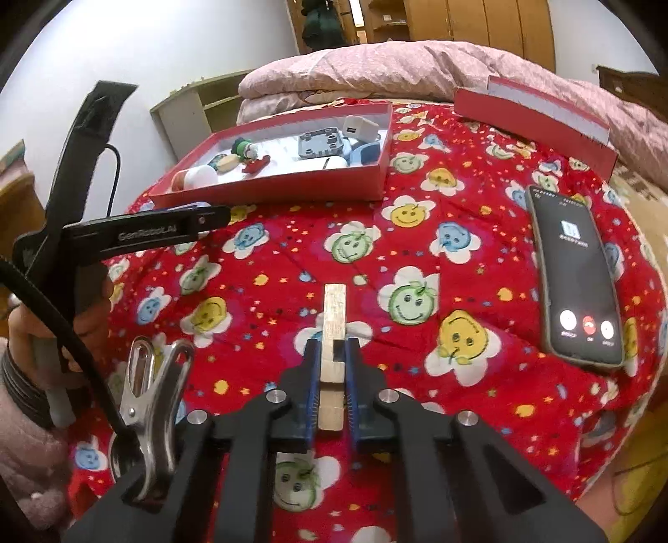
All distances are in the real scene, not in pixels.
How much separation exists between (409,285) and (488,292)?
0.05 meters

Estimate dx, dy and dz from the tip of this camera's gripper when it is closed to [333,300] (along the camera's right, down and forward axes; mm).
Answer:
(-1, -26, 6)

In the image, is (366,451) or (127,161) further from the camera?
(127,161)

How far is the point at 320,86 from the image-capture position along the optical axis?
623 millimetres

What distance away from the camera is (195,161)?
1.034 feet

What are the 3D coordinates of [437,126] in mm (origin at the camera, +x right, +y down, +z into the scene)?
(142, -212, 287)

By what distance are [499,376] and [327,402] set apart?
82 millimetres

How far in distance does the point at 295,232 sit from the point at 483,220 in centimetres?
14.1

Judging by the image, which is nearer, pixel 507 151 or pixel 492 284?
pixel 492 284

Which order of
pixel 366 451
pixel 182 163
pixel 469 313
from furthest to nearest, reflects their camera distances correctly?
pixel 182 163, pixel 469 313, pixel 366 451

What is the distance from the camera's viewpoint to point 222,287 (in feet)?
0.56

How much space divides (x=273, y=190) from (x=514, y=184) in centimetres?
22.2

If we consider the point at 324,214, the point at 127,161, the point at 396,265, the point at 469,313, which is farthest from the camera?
the point at 127,161

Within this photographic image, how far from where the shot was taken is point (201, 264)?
7.57 inches

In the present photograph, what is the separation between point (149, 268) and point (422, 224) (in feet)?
0.83

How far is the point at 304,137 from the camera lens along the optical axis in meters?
0.25

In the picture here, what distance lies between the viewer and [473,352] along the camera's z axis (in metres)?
0.11

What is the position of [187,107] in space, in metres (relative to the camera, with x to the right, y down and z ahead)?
(-0.809, -0.959, 1.004)

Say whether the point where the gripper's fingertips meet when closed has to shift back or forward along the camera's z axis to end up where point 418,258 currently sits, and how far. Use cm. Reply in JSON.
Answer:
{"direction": "forward", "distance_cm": 2.5}

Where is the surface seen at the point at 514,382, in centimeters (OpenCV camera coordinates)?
(8.6, 4.8, 9.3)

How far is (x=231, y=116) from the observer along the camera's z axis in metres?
1.34

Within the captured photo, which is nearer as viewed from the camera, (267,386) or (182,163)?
(267,386)

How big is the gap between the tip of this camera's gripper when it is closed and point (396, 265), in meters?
0.07

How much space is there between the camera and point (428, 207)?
181 millimetres

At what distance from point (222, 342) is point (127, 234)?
8.6cm

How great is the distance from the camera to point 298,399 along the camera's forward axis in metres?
0.08

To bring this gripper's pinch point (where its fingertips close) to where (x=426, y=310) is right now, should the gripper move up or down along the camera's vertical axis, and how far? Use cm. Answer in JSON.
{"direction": "up", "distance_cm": 2.1}
